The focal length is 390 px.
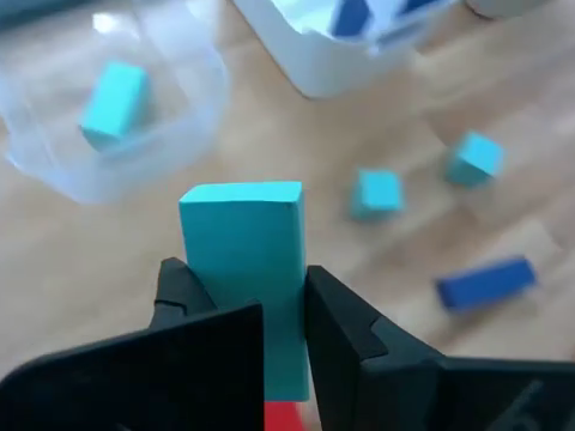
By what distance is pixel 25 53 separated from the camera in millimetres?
314

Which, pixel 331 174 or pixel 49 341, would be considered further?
pixel 331 174

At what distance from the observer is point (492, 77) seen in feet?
1.287

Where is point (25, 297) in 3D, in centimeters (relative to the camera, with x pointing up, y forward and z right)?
(-5.7, 25.5, -18.1)

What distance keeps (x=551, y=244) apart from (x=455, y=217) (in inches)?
3.44

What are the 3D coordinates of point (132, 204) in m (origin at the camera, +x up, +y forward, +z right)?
(0.009, 0.290, -0.119)

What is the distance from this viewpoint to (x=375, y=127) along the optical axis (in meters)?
0.349

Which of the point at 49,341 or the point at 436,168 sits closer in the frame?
the point at 49,341

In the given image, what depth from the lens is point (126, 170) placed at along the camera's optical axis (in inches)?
11.64

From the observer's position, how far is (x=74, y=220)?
0.278 m

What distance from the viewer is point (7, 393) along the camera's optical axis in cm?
3.5

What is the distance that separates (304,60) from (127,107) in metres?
0.141

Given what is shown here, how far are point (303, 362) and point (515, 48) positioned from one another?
1.439 ft

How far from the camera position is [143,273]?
0.901 ft

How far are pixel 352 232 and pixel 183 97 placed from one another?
0.181 meters

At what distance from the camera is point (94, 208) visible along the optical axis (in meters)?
0.283

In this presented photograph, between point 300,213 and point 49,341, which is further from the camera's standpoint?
point 49,341

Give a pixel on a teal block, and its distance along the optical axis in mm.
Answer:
(243, 244), 92 mm
